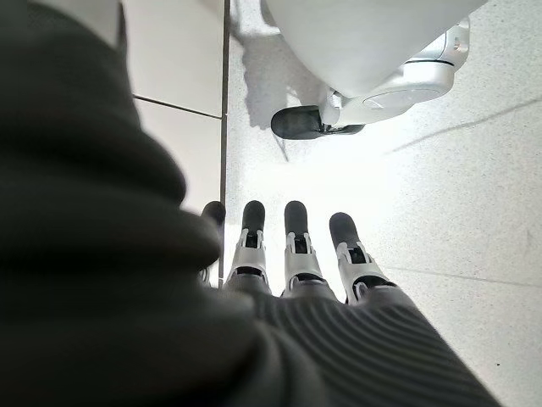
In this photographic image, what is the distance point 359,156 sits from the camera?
54.9 cm

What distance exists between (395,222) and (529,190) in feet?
0.759

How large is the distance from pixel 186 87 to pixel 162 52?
60 mm

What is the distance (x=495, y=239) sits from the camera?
1.592ft

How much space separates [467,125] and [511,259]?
10.86 inches

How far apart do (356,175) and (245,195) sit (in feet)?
0.860

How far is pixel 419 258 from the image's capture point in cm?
54.9

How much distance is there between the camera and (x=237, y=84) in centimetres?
56.5

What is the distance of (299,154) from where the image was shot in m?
0.577

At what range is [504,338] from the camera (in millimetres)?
507

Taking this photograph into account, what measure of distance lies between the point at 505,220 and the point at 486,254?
0.243 feet

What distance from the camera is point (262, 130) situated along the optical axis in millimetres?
579

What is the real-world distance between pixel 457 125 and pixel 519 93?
0.105 metres

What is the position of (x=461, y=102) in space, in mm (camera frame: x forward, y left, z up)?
(472, -400, 198)

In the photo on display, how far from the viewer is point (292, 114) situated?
0.523 m

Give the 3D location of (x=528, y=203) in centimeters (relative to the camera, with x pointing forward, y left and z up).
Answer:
(45.4, -51.7, 0.7)

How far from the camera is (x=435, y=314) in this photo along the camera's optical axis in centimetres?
55.2

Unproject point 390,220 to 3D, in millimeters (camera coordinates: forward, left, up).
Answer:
(558, -312, -30)
